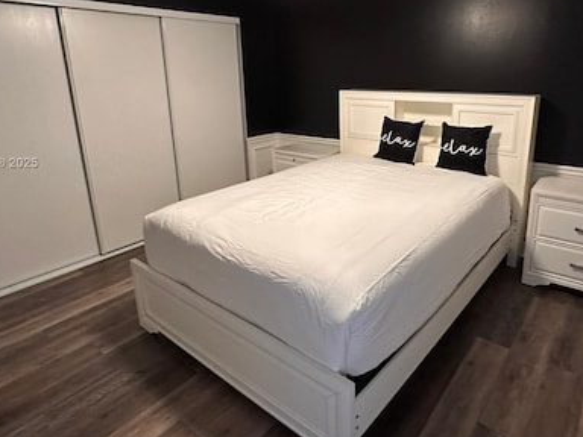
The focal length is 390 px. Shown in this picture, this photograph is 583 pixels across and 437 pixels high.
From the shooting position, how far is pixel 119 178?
11.0 ft

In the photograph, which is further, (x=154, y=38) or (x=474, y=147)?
(x=154, y=38)

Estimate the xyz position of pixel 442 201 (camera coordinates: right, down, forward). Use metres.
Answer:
(0.87, -0.11, 2.16)

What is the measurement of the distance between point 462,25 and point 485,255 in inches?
72.3

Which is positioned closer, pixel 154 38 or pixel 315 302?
pixel 315 302

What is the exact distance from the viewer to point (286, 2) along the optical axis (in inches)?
156

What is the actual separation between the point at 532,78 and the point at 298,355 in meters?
2.55

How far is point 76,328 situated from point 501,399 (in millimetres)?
2334

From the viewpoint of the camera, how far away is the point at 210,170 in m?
4.02

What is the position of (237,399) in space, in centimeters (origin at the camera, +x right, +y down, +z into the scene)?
(-23, 81, 198)

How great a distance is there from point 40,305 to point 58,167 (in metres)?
0.95

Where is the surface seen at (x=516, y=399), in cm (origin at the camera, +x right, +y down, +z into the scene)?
(104, 81, 182)

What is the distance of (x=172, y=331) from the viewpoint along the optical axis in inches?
88.0

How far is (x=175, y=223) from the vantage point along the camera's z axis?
2.07 metres

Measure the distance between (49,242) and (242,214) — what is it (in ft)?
6.01

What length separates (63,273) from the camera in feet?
10.5

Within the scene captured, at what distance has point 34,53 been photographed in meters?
2.71

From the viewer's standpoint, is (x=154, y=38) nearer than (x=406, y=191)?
No

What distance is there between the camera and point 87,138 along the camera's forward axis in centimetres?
310

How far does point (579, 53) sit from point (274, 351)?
271 cm

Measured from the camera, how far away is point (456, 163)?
111 inches

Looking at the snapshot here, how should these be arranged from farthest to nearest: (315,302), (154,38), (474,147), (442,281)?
(154,38) → (474,147) → (442,281) → (315,302)

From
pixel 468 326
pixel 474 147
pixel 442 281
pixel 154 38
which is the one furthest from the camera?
pixel 154 38
